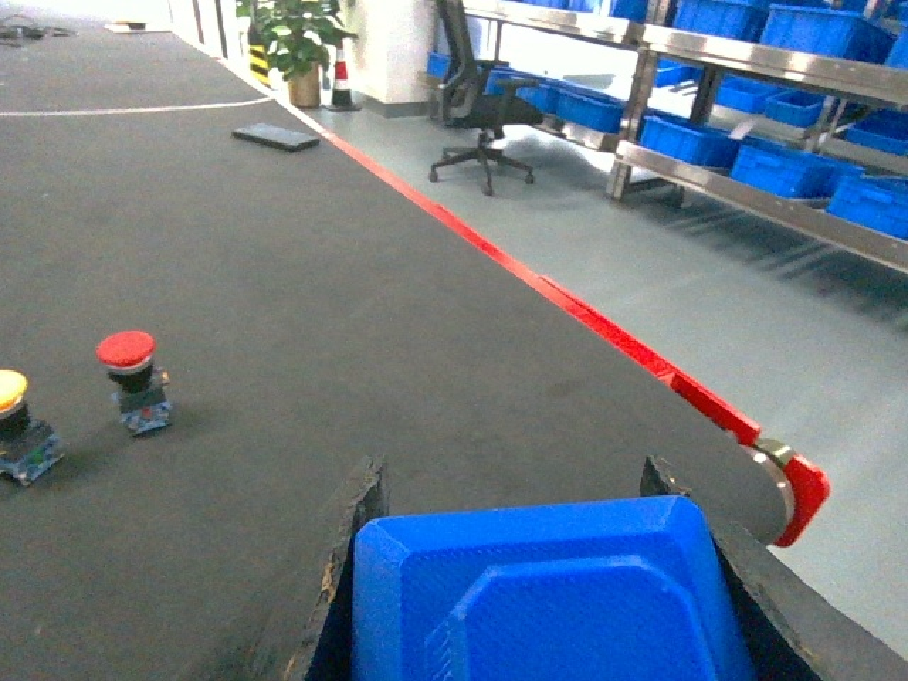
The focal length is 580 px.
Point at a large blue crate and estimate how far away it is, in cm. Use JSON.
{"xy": [871, 202], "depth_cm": 227.3}
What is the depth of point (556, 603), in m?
0.061
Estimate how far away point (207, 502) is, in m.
0.409
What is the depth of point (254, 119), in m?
1.225
